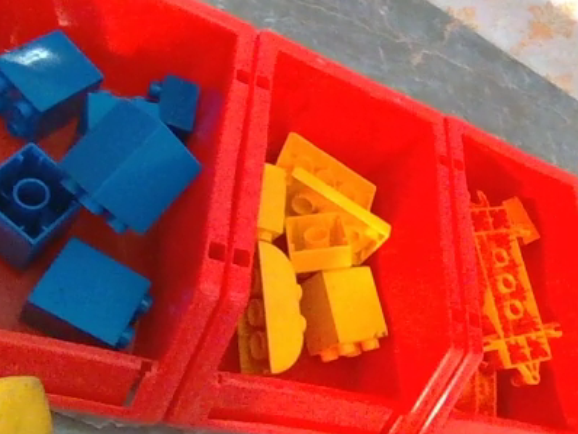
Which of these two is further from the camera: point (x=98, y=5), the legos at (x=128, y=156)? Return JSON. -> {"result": "point (x=98, y=5)"}
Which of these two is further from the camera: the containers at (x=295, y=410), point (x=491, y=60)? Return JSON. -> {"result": "point (x=491, y=60)"}
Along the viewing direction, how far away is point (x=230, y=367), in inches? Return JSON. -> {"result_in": 11.1}
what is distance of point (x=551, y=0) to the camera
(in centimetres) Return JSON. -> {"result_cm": 53.4}
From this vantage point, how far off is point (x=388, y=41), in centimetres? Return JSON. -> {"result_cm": 46.4}
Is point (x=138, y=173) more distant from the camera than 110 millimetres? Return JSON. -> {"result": true}
